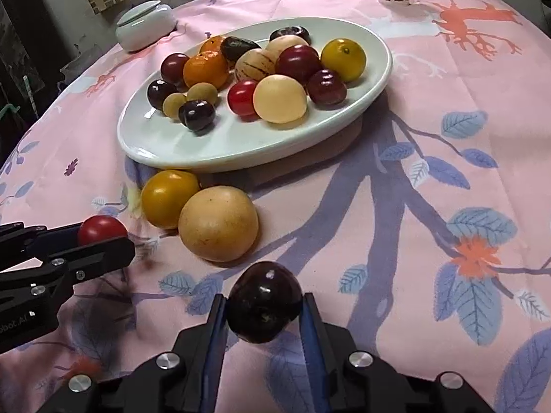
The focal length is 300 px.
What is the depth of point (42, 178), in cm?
32.1
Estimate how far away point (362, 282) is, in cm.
14.4
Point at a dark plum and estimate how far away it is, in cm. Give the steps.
Location: (265, 309)
Endpoints: (233, 332), (291, 273)
Size in pixels = √((291 − 233)² + (332 − 273)²) = 83 px
Real size ≈ 3.2 cm
Distance = focal length × real size ÷ size in pixels = 300 × 3.2 ÷ 83 = 11.6 cm
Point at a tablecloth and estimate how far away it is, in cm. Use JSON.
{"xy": [492, 141], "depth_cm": 16.3}
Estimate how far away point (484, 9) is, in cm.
27.0
